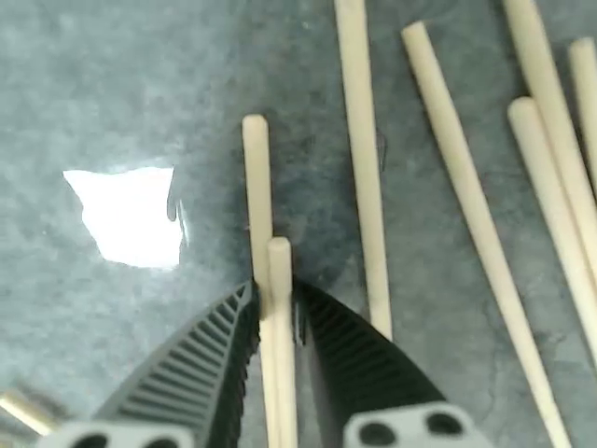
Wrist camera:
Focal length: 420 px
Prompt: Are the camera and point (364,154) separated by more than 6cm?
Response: yes

